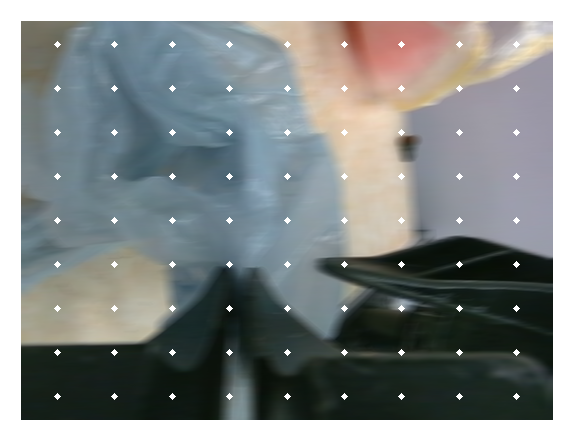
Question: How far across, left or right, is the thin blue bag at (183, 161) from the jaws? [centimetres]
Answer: Left by 2.6 cm

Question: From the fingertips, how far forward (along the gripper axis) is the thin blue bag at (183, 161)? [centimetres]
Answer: 6.2 cm

